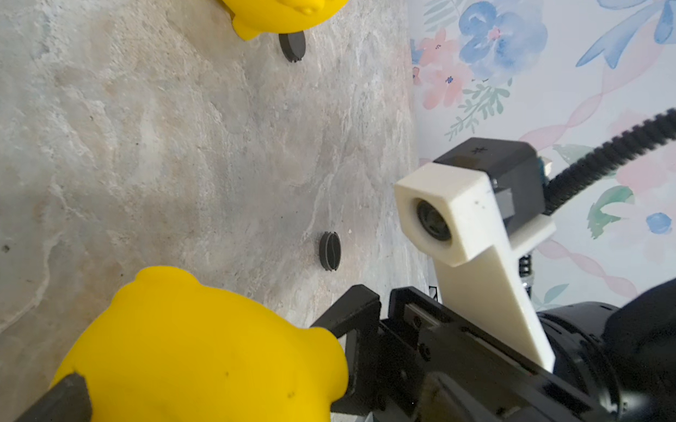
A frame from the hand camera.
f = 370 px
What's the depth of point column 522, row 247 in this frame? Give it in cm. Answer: 15.5 centimeters
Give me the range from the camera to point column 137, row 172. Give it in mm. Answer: 163 millimeters
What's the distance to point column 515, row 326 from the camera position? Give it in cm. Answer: 17.0 centimeters
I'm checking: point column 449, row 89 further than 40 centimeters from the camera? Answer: yes
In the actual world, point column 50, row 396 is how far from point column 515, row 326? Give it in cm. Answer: 16.5 centimeters
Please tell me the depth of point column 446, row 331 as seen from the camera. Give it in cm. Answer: 18.8 centimeters
